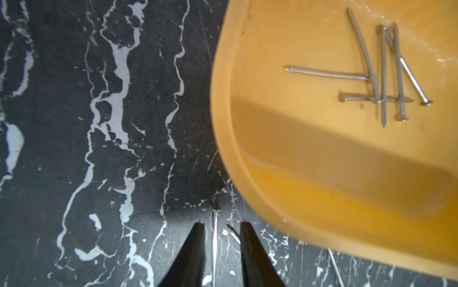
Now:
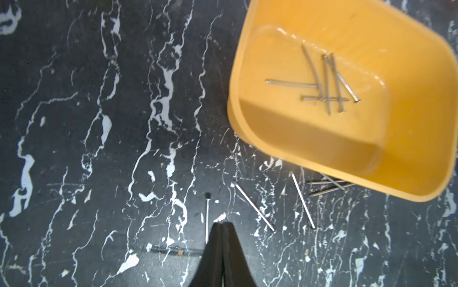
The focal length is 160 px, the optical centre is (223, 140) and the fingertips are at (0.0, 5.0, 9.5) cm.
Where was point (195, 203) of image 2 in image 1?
[166, 260]
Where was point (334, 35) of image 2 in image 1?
out of view
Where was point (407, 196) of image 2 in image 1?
out of view
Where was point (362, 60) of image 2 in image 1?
[440, 37]
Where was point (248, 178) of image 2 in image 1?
[250, 221]
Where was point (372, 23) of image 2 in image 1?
out of view
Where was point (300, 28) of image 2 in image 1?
out of view
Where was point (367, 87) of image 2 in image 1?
[442, 81]
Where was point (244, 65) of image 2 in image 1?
[249, 39]
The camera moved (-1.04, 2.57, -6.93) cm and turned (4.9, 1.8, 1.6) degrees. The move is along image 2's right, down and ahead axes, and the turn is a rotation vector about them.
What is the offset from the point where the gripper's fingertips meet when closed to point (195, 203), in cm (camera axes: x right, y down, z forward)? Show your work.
Same point in image 1: (166, 260)
Lens distortion: small
With the camera's turn undone = (166, 260) rotated by (-4.9, -1.8, -1.6) degrees = (160, 286)
Shift in y = 286 - 203 = 83 px
Pixels from centre = 286 - 140 = 146 px
Depth = (focal length * move down - pixels from centre * move ahead) / shift = (160 * 2.57 - 146 * (-6.93)) / 83 = (411.2 - (-1011.78)) / 83 = 1422.98 / 83 = 17.1 cm
Right of the camera ~ -3.0 cm
Down from the camera ~ 6.3 cm
Offset = (right, down, depth) - fingertips = (-3.0, 6.3, 17.1) - (0.0, 5.0, 9.5) = (-3.0, 1.3, 7.6) cm
Between the fingers? no
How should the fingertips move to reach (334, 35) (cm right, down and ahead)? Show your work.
Same point in image 1: out of view, so can't triangulate
Estimated depth ~ 18.6 cm
Right of the camera ~ 12.9 cm
Down from the camera ~ -11.4 cm
Offset = (right, down, depth) - fingertips = (12.9, -11.4, 18.6) - (0.0, 5.0, 9.5) = (12.9, -16.4, 9.1) cm
Between the fingers? no
